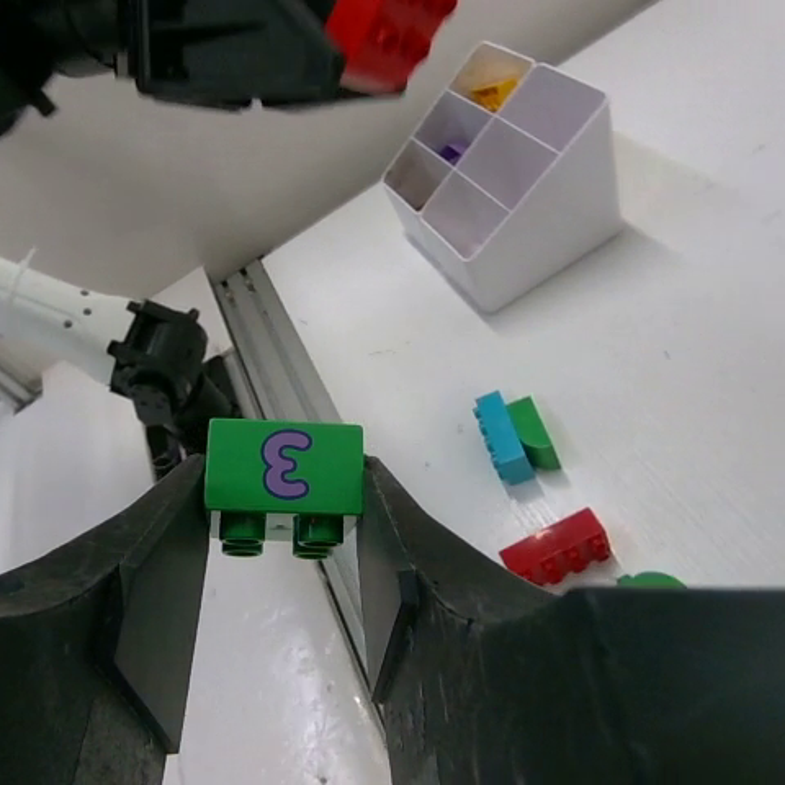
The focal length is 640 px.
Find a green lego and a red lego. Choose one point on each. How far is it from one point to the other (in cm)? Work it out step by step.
Green lego: at (525, 416), depth ~ 46.1 cm
Red lego: at (573, 543), depth ~ 39.1 cm
Offset across the image ~ 7.5 cm
Depth offset = 46.1 - 39.1 = 7.0 cm
Straight-line distance = sqrt(offset across the image**2 + depth offset**2) = sqrt(7.5**2 + 7.0**2) = 10.3 cm
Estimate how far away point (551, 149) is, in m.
0.49
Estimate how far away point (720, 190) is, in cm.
53.8
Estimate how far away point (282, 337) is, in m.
0.70
